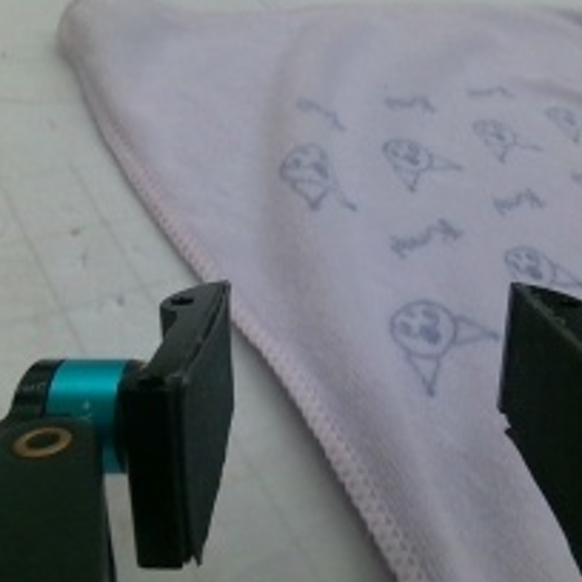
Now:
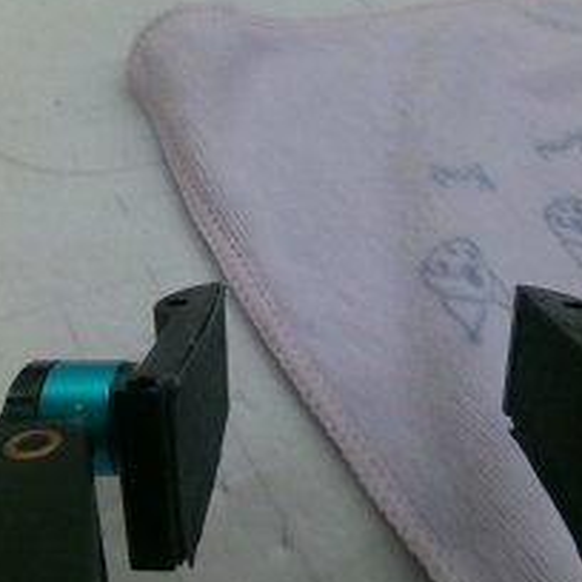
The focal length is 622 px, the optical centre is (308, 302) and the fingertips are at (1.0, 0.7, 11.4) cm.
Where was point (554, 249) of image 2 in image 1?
[387, 171]
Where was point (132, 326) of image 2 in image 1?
[57, 199]
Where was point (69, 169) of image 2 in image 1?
[10, 98]
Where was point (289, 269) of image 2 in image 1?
[182, 173]
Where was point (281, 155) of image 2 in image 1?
[179, 98]
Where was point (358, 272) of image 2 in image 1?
[232, 172]
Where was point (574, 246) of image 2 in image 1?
[404, 171]
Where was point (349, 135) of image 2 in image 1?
[236, 87]
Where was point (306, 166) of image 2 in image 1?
[200, 107]
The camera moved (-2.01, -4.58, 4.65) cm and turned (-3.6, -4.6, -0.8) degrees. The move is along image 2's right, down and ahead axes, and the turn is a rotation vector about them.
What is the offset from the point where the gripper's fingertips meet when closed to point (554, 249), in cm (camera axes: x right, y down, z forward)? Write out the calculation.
Match in image 1: (387, 171)
Lens distortion: small
Corrected for the turn = (387, 171) rotated by (3.6, 4.6, 0.8) degrees = (442, 129)
Shift in y = 129 - 249 = -120 px
Pixels from centre = 129 - 302 = -173 px
Depth = (focal length · move down - pixels from centre · move ahead) / shift = (622 · (-4.58) - (-173) · 4.65) / (-120) = (-2848.76 - (-804.45)) / (-120) = -2044.31 / (-120) = 17.0 cm
Right of the camera = (x - centre x) · depth / focal length = (554 - 308) · 17.0 / 622 = 6.7 cm
Down from the camera = (y - centre y) · depth / focal length = (249 - 302) · 17.0 / 622 = -1.4 cm
Offset = (right, down, depth) - fingertips = (6.7, -1.4, 17.0) - (1.0, 0.7, 11.4) = (5.7, -2.1, 5.6) cm
Would the fingertips close on that exact spot? no
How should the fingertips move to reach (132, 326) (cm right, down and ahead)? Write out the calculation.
Match in image 1: (57, 199)
Lens distortion: small
Corrected for the turn = (57, 199) rotated by (3.6, 4.6, 0.8) degrees = (112, 159)
Shift in y = 159 - 326 = -167 px
Pixels from centre = 159 - 302 = -143 px
Depth = (focal length · move down - pixels from centre · move ahead) / shift = (622 · (-4.58) - (-143) · 4.65) / (-167) = (-2848.76 - (-664.95)) / (-167) = -2183.81 / (-167) = 13.1 cm
Right of the camera = (x - centre x) · depth / focal length = (132 - 308) · 13.1 / 622 = -3.7 cm
Down from the camera = (y - centre y) · depth / focal length = (326 - 302) · 13.1 / 622 = 0.5 cm
Offset = (right, down, depth) - fingertips = (-3.7, 0.5, 13.1) - (1.0, 0.7, 11.4) = (-4.7, -0.2, 1.7) cm
Would the fingertips close on that exact spot? no
